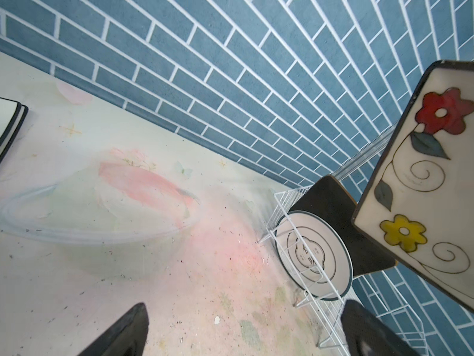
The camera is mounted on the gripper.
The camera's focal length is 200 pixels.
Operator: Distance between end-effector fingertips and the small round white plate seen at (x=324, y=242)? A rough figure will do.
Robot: 0.32 meters
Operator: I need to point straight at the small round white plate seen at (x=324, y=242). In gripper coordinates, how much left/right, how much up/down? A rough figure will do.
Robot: right: 0.16 meters, down: 0.16 meters
